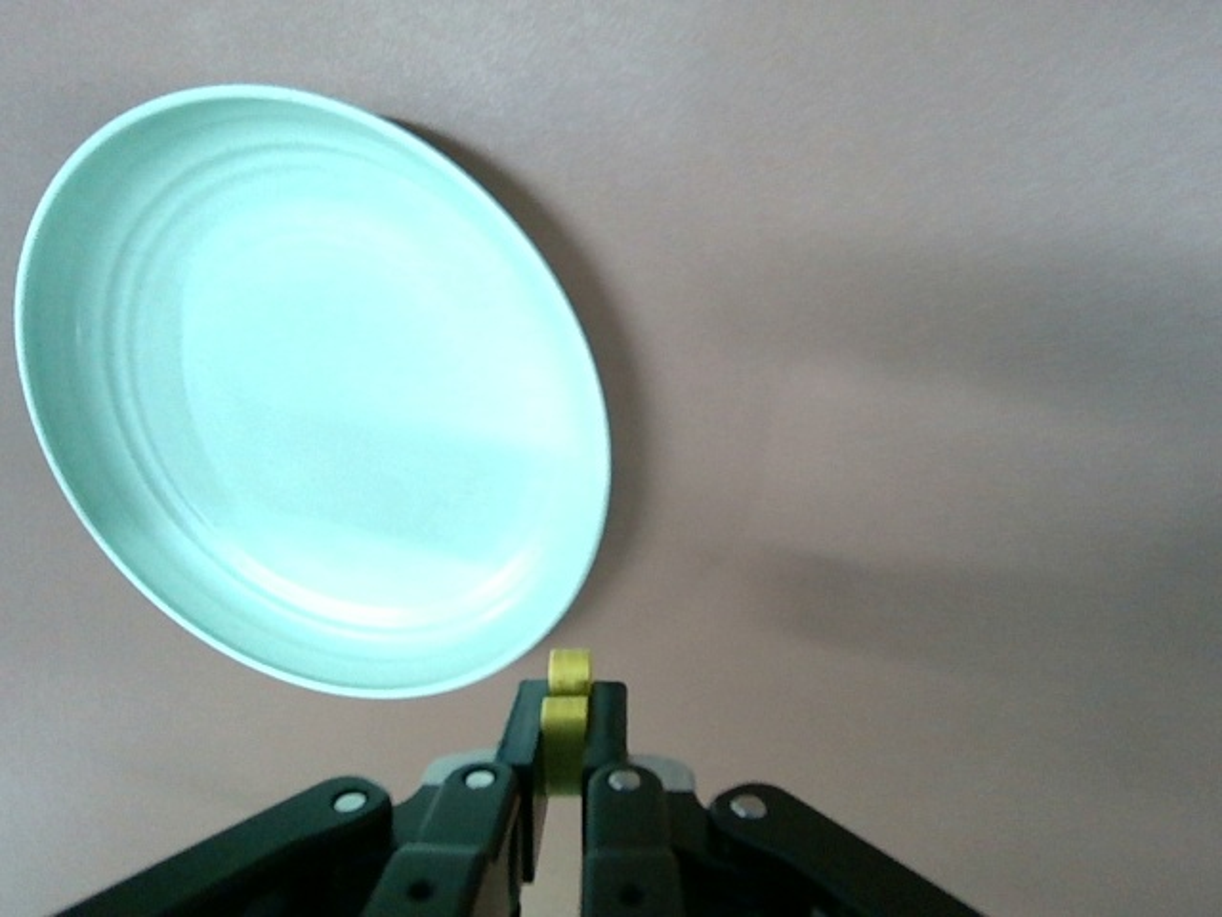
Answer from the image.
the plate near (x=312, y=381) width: 20 centimeters
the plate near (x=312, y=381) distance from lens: 25 centimeters
